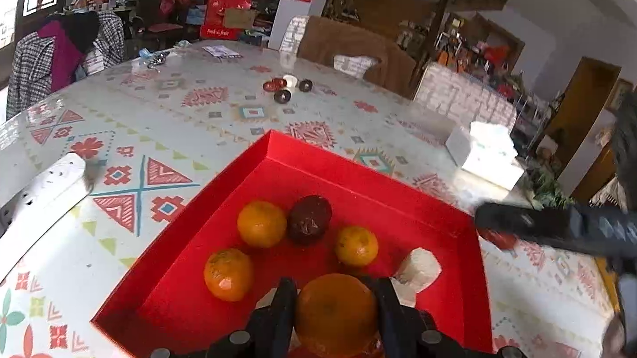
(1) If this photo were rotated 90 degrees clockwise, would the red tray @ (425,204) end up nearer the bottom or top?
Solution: bottom
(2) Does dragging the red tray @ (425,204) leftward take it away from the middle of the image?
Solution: no
